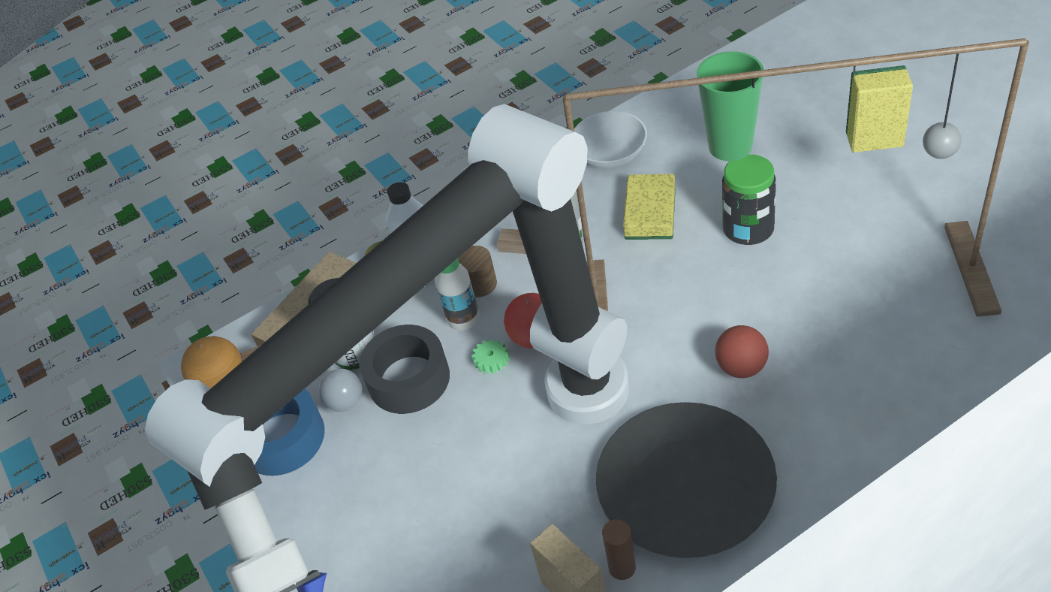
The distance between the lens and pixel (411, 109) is 3.26 m.
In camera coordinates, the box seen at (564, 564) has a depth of 1.18 m.
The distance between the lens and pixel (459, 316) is 1.52 m.
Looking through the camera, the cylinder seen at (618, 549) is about 1.21 m away.
